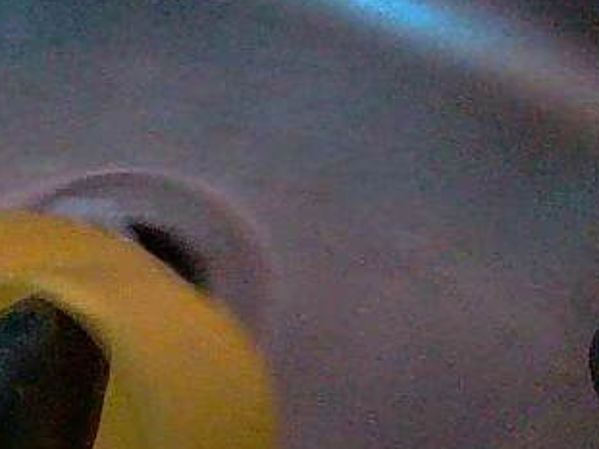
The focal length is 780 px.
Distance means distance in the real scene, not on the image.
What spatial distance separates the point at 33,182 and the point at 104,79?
47 millimetres

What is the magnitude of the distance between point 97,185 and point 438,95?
0.413 ft

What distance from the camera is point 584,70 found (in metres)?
0.272

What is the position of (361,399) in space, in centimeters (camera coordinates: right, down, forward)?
(1.8, 5.3, 22.9)

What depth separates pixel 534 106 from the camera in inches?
11.03

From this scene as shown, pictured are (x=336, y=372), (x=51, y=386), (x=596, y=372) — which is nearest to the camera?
(x=51, y=386)

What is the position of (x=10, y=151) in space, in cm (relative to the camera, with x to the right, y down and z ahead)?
(-9.4, -2.4, 25.0)

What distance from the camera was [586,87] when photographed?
10.77 inches

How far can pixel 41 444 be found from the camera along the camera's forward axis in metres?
0.075

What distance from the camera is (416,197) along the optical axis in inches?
10.50

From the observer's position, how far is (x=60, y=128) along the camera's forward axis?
25.7 cm

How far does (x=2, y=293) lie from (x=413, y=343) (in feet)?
0.540

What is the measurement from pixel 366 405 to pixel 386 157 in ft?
0.296

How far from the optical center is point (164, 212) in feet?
0.815

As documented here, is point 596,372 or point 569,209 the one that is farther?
point 569,209

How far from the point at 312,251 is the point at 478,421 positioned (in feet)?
0.243

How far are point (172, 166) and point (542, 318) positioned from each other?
13.2 cm

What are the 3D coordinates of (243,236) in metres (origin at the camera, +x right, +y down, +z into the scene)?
(-0.018, 0.004, 0.249)

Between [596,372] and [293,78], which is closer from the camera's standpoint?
[596,372]

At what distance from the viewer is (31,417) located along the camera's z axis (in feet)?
0.241

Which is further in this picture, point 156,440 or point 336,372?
point 336,372

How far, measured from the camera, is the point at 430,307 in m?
0.248

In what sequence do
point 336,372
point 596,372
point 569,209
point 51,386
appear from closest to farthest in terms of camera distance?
point 51,386, point 596,372, point 336,372, point 569,209
